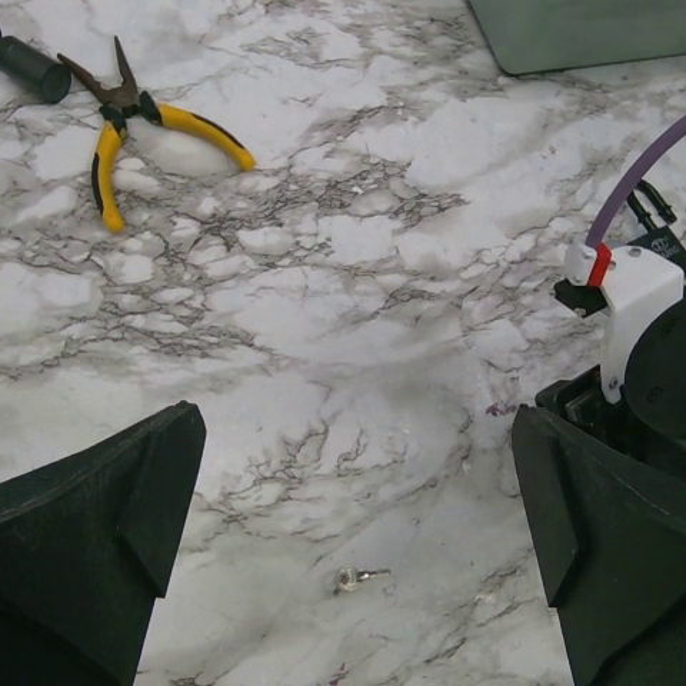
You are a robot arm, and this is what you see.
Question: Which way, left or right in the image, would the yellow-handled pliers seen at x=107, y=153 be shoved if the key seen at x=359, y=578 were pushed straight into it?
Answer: left

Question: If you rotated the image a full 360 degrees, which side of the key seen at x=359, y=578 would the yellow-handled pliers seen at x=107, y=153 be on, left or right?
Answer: left

